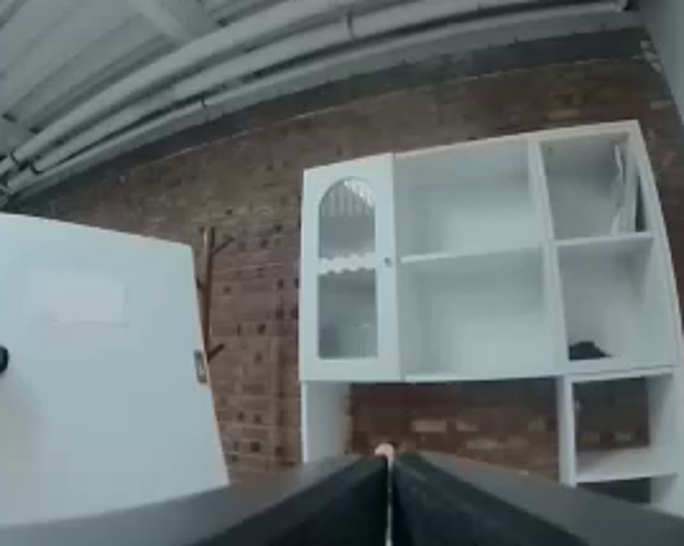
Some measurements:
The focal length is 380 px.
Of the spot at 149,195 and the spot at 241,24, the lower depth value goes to the spot at 241,24.
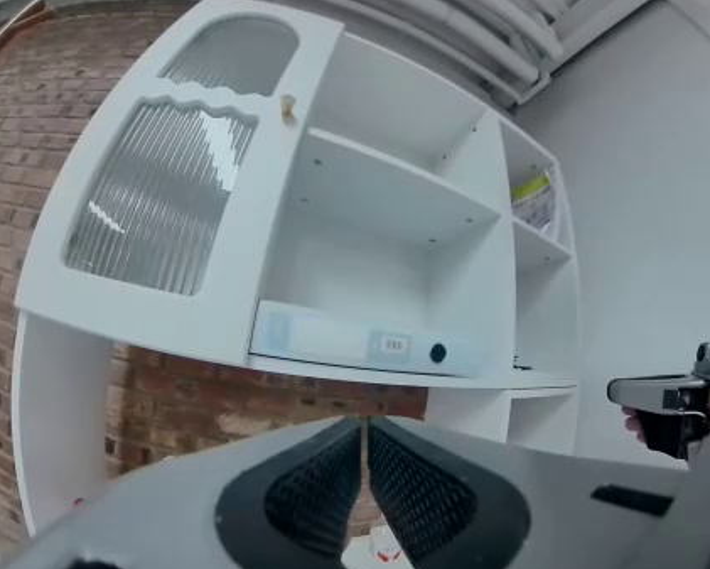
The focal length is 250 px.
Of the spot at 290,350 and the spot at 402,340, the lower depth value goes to the spot at 290,350.
